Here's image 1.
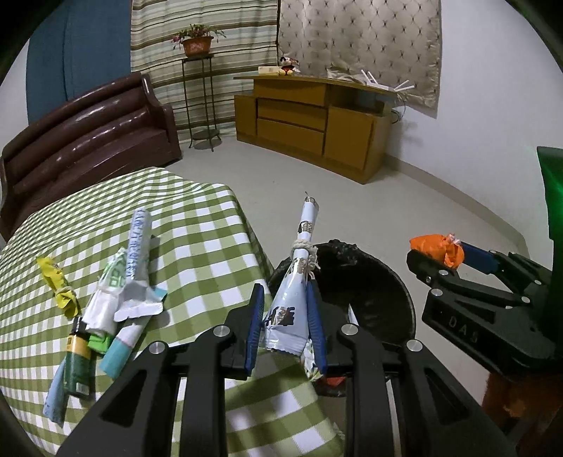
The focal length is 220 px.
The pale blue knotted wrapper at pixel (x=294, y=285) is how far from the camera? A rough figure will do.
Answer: 11 cm
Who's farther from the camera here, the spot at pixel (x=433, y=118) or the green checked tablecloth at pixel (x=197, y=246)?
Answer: the spot at pixel (x=433, y=118)
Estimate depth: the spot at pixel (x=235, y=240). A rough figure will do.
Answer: 19 cm
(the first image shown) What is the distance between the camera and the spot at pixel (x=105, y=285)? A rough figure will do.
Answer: 12 cm
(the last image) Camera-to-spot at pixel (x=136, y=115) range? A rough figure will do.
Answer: 146 cm
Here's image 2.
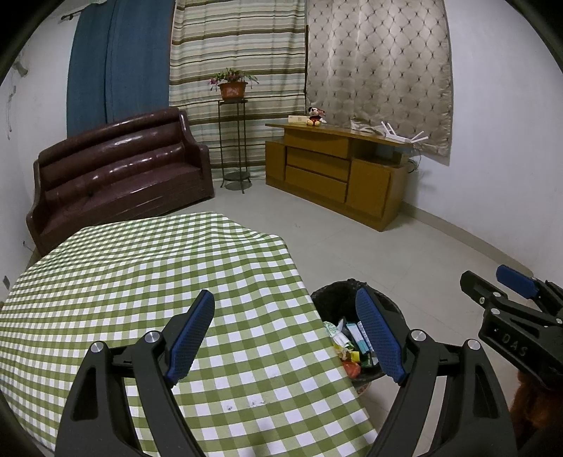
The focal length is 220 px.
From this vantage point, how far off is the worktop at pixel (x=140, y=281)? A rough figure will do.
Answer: 29 cm
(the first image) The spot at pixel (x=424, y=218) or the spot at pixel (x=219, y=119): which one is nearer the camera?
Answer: the spot at pixel (x=424, y=218)
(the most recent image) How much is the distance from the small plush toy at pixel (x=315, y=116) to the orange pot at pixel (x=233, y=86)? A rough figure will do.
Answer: 82 cm
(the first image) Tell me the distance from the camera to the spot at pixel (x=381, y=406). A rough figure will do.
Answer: 4 cm
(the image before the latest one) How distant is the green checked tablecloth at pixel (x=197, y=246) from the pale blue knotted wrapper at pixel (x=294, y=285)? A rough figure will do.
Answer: 11 cm
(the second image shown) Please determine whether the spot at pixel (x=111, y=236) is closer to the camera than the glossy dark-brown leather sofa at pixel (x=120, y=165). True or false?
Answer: true
